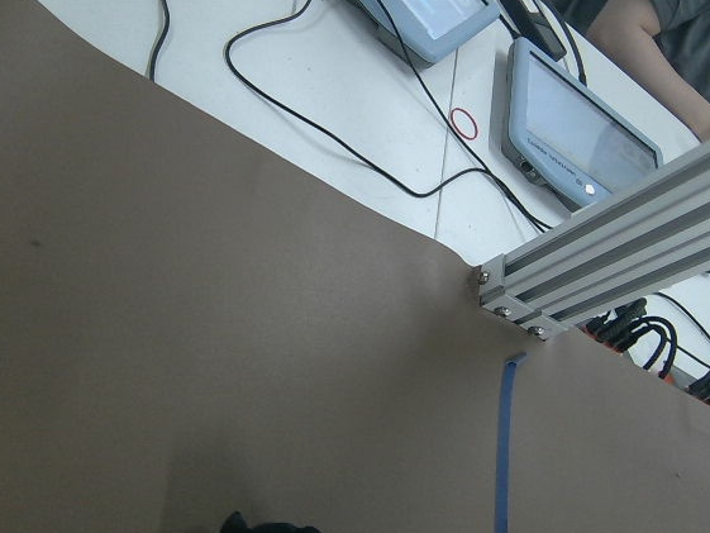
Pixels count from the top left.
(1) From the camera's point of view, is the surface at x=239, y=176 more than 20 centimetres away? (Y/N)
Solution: Y.
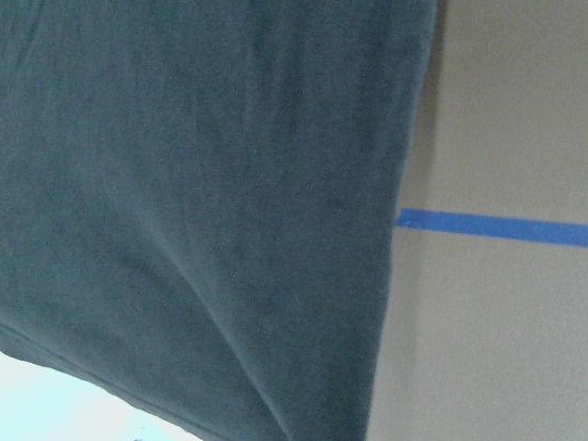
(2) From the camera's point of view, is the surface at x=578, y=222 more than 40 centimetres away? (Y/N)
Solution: N.
